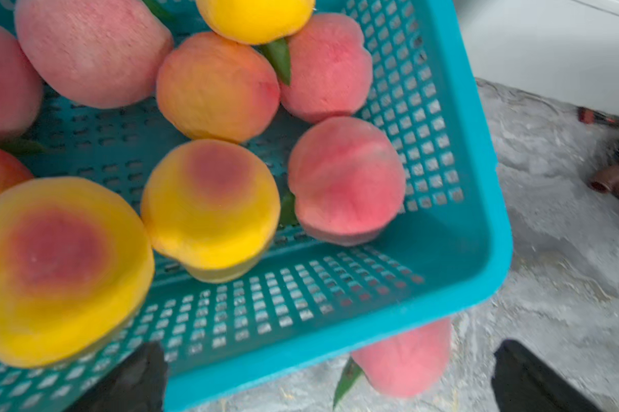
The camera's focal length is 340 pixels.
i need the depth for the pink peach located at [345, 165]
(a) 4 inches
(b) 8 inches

b

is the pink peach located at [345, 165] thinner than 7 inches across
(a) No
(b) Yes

b

